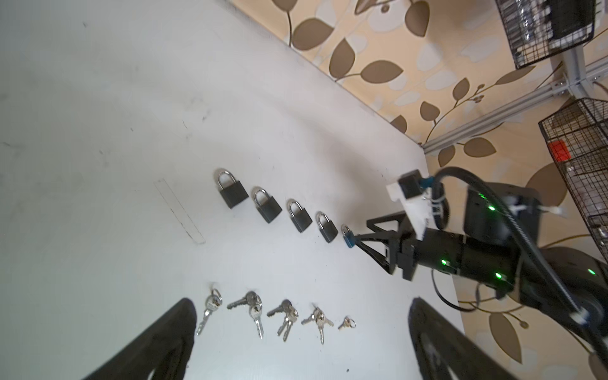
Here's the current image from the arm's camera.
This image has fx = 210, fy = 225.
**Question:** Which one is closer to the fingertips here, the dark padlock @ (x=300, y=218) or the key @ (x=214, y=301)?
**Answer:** the key

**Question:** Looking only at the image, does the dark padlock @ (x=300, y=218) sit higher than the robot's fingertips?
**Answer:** yes

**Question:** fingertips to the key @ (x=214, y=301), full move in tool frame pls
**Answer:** left 10.6 cm, down 14.1 cm, forward 11.2 cm

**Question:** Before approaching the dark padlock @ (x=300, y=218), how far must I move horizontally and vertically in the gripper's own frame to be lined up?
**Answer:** left 0.1 cm, down 11.6 cm

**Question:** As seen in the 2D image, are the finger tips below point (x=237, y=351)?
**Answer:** no

